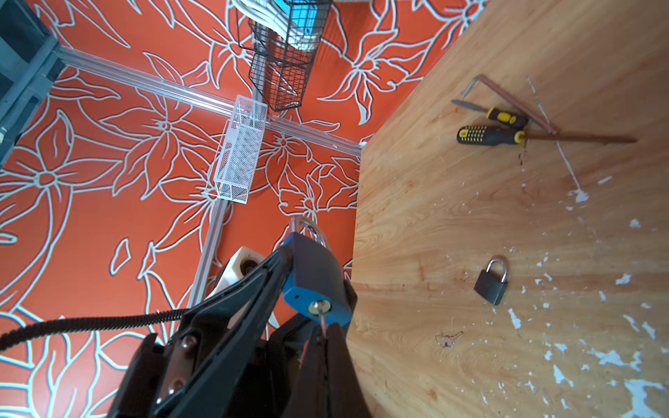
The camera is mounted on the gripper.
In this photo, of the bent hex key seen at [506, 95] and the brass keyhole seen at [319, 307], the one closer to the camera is the brass keyhole.
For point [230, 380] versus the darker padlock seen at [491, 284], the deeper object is the darker padlock seen at [491, 284].
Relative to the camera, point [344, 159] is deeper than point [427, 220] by 45.0cm.
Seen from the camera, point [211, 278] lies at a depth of 65.0cm.
